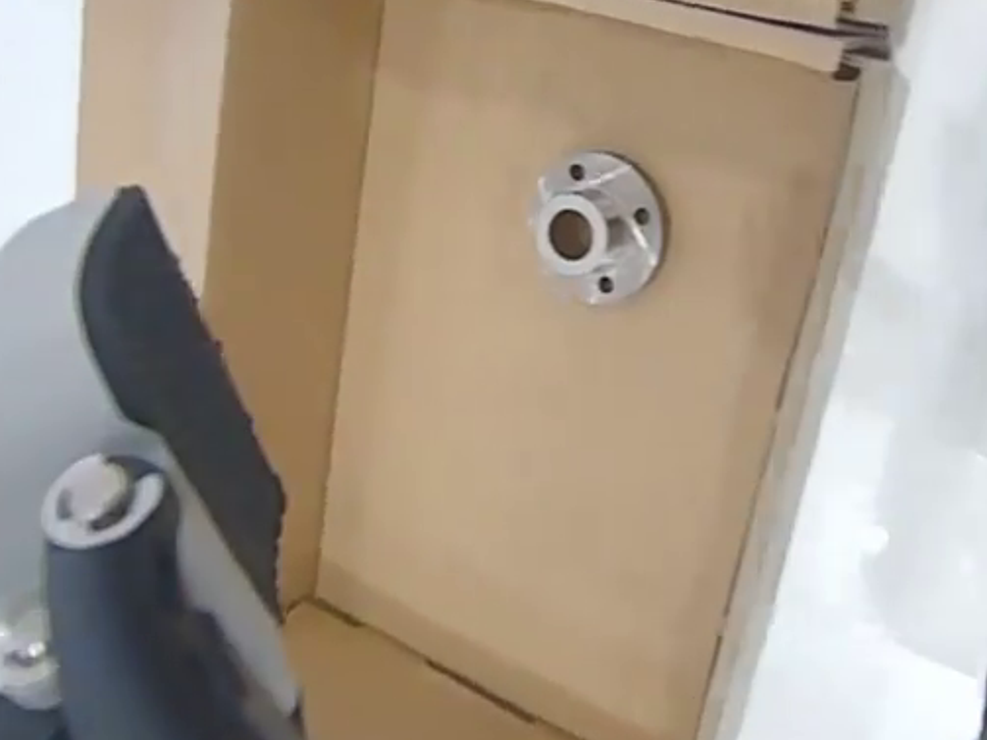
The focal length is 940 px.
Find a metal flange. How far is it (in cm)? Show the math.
Pixel: (595, 232)
Endpoints: (599, 150), (599, 305)
Size in pixels = 305 - 150 = 155 px
Physical size: about 5.7 cm
Depth = focal length * physical size / size in pixels = 940 * 5.7 / 155 = 34.6 cm
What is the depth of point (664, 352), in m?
0.346
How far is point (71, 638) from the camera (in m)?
0.071
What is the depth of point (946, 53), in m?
0.290
